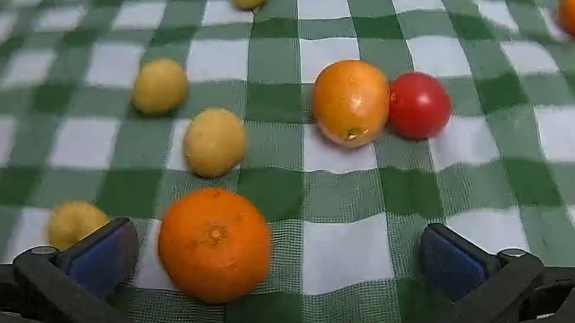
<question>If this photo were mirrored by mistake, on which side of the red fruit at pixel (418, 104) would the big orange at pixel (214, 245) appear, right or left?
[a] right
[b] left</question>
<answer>a</answer>
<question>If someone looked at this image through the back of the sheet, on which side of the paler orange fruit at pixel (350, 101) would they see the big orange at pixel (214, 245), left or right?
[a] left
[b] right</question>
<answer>b</answer>
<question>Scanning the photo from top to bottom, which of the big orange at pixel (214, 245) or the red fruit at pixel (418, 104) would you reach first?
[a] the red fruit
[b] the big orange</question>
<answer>a</answer>
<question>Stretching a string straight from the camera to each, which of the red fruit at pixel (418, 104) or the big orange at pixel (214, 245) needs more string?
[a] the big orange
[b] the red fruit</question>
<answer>b</answer>
